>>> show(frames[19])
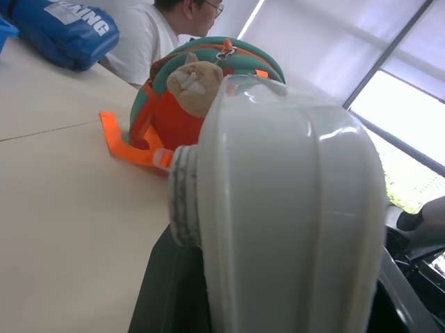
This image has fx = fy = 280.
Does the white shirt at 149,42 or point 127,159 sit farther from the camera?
Probably the white shirt at 149,42.
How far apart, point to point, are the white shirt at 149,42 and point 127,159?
It's about 638 mm.
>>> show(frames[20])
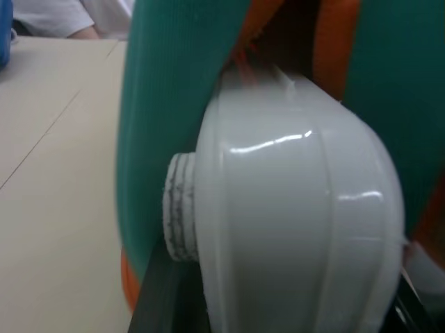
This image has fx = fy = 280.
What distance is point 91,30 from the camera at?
That's 776 mm.
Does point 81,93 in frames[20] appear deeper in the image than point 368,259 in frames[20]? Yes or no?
Yes.
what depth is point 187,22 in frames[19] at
About 920 mm from the camera.
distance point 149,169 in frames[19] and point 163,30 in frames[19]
About 684 mm apart.
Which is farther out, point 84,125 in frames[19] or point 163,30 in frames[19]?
It would be point 163,30 in frames[19].
